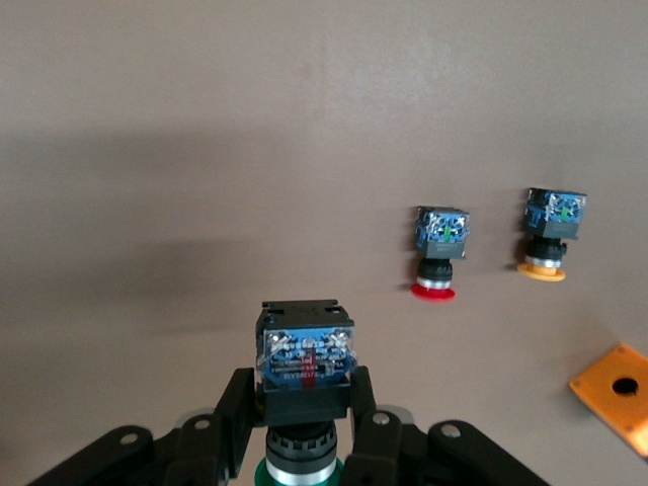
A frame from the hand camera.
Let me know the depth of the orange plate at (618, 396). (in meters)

Approximately 0.377 meters.

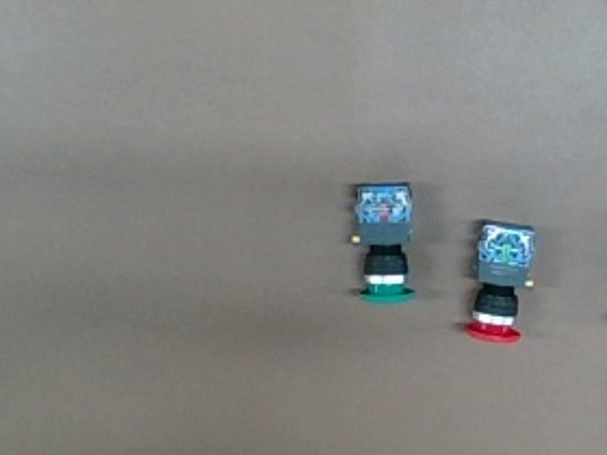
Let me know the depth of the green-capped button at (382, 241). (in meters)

Approximately 0.539 meters.

